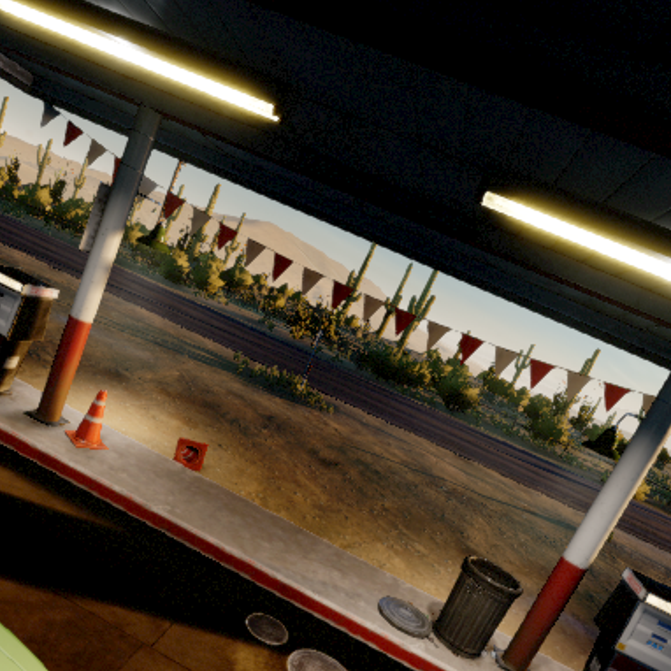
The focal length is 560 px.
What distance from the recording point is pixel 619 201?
3843 mm

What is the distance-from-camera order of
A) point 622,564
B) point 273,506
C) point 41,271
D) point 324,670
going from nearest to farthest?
point 324,670
point 273,506
point 622,564
point 41,271

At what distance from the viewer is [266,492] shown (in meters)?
8.07

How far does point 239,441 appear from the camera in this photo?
9.74 metres

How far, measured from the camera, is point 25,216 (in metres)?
32.0

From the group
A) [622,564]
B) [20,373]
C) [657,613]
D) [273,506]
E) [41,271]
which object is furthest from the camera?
[41,271]

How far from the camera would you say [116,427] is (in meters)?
8.07

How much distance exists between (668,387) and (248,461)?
6.00 m

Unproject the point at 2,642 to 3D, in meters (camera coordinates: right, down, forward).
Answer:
(-1.59, 1.46, 2.40)

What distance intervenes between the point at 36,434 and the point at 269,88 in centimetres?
461

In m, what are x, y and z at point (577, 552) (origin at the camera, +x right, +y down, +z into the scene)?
(2.49, 2.27, 5.67)

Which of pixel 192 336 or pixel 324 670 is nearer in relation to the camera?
pixel 324 670

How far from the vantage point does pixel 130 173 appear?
6629 mm

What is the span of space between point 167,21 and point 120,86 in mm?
2636

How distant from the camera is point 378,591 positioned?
6.21 meters

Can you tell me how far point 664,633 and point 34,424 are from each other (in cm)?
727

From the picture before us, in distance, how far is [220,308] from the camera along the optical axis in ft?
96.4

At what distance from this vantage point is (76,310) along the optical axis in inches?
264

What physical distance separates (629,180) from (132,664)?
4.57m

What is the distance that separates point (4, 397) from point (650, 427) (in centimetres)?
747

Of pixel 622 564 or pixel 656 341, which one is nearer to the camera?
pixel 656 341

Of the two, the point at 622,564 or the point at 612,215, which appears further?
the point at 622,564

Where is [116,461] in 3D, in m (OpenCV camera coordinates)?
(-2.69, 1.55, 6.58)
